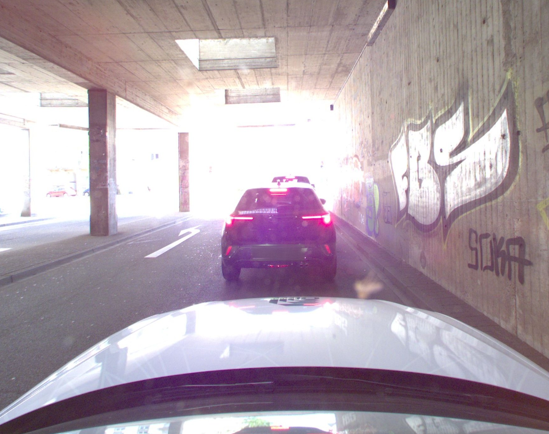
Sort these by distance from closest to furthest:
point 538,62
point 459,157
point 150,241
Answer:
point 538,62
point 459,157
point 150,241

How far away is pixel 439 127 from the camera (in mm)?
3880

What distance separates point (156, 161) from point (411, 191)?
48.9 meters

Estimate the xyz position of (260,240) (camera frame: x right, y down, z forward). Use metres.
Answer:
(-0.18, 0.32, 4.48)

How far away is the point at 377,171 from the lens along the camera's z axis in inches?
272

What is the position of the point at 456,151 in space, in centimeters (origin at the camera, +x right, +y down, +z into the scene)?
(221, -79, 352)

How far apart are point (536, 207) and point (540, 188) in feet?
0.53

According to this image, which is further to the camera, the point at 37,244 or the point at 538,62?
the point at 37,244

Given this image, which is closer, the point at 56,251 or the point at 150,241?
the point at 56,251

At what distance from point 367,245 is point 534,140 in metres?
4.55

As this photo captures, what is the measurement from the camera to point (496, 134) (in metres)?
2.80

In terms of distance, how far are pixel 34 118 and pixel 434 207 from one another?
18.3m

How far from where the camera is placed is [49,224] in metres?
13.4

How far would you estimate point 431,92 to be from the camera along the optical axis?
404cm

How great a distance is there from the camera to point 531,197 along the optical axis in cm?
247

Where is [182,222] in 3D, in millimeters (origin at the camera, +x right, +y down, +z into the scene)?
(-3494, 168, 12149)

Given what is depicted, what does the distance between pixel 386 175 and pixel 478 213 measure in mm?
3037

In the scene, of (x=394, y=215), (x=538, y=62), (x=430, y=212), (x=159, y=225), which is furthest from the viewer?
(x=159, y=225)

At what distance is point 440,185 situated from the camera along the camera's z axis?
13.2 feet

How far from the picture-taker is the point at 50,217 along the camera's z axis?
16406mm

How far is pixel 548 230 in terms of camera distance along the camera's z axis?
7.69 feet

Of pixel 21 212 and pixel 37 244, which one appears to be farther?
pixel 21 212

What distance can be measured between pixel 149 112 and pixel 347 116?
7198mm
